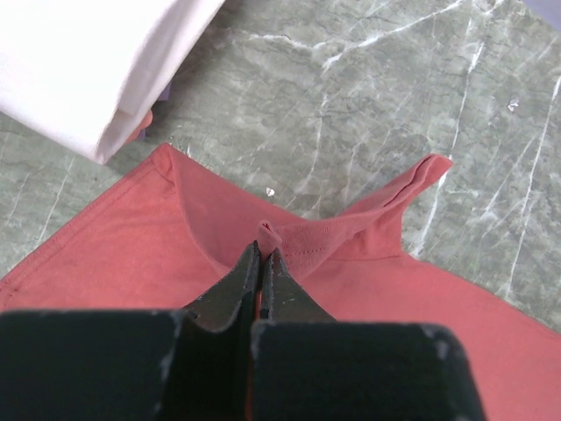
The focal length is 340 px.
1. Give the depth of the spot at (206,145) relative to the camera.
It's roughly 26.3 cm from the lens.
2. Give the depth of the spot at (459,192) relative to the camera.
It's roughly 31.8 cm from the lens.
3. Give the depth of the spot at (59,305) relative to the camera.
It's roughly 24.0 cm from the lens.
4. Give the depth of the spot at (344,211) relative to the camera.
It's roughly 28.8 cm from the lens.
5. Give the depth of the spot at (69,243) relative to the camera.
It's roughly 24.2 cm from the lens.
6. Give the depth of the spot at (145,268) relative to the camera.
It's roughly 25.6 cm from the lens.
